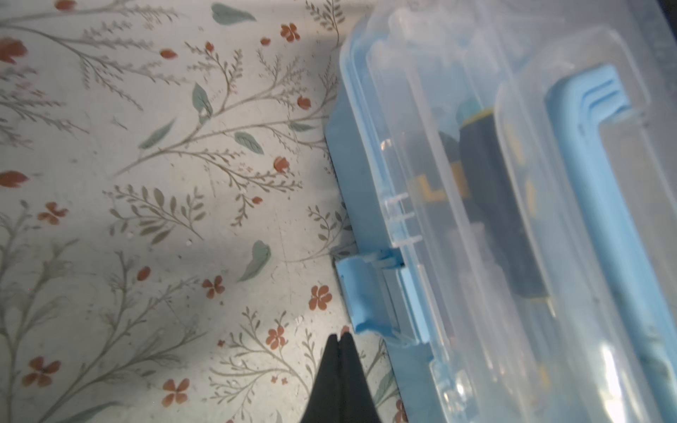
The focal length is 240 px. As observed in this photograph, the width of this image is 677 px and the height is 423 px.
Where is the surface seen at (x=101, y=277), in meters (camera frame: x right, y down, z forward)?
(-0.134, 0.035, 0.134)

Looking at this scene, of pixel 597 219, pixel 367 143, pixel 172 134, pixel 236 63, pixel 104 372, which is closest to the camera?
pixel 597 219

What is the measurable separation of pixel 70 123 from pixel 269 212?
0.126 meters

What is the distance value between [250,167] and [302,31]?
0.123 meters

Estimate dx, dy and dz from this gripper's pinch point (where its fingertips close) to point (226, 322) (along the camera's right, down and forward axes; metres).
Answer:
(-0.069, 0.014, 0.053)

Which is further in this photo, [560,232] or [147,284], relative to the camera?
[147,284]

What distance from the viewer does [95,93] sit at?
0.150 metres

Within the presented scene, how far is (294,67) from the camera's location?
19.4 centimetres

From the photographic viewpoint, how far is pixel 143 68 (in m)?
0.161

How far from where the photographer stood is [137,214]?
0.145 meters

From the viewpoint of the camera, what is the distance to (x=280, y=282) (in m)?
0.161

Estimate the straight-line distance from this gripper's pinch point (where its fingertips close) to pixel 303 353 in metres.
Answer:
0.076

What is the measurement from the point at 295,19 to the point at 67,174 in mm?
192

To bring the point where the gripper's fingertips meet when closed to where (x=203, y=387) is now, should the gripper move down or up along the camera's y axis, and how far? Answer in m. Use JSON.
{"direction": "down", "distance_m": 0.045}

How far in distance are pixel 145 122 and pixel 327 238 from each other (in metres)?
0.141

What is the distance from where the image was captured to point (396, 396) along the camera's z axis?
169 millimetres

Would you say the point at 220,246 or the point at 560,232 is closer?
the point at 560,232

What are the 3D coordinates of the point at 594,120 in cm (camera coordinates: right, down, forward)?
(7.8, -2.6, 7.3)

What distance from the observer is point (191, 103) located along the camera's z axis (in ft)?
0.544

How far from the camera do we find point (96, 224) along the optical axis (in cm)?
13.8

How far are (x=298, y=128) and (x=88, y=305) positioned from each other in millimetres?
161

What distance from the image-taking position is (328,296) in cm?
16.8

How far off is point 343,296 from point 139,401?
12.6cm

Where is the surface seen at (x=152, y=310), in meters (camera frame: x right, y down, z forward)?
(-0.109, 0.054, 0.138)

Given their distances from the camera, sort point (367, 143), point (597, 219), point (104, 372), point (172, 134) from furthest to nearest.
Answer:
point (172, 134) → point (104, 372) → point (367, 143) → point (597, 219)

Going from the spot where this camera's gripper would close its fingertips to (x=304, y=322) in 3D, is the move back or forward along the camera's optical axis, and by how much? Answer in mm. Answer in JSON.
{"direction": "forward", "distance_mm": 66}
